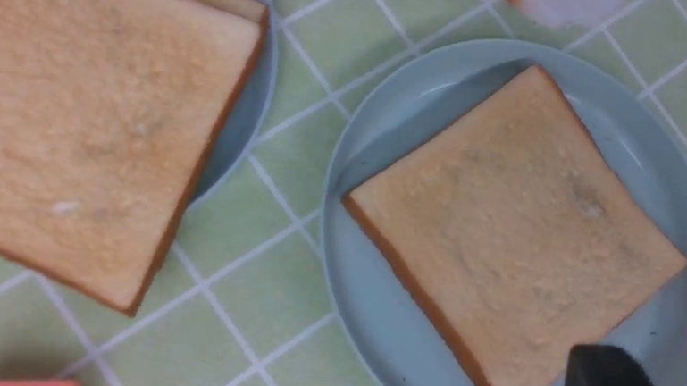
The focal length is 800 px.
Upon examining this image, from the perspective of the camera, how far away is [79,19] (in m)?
0.29

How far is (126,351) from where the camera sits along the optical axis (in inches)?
12.49

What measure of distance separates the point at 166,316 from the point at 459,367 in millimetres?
125

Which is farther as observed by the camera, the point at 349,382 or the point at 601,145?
the point at 601,145

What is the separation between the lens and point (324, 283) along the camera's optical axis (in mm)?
342

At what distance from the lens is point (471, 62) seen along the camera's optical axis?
14.54 inches

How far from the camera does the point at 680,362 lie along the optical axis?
356mm

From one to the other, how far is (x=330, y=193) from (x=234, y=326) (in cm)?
6.8

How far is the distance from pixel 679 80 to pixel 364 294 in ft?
0.67

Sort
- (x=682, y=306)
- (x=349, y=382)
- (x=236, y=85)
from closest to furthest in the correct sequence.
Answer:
(x=236, y=85)
(x=349, y=382)
(x=682, y=306)

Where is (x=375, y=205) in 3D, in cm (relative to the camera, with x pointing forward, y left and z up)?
(33.6, -1.3, -0.5)

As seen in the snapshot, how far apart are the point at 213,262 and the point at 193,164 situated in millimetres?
62

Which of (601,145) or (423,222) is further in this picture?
(601,145)

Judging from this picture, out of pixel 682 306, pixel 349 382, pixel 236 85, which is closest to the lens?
pixel 236 85

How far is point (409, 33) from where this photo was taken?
0.38 meters

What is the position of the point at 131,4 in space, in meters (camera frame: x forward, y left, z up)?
(0.294, 0.076, 0.068)

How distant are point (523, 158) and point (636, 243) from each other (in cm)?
6.5

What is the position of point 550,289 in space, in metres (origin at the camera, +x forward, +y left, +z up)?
(0.345, -0.090, -0.042)

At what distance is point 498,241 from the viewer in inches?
13.55

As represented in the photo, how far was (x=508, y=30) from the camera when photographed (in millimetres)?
393

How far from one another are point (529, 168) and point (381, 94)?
0.07 meters

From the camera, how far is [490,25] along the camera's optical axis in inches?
15.40
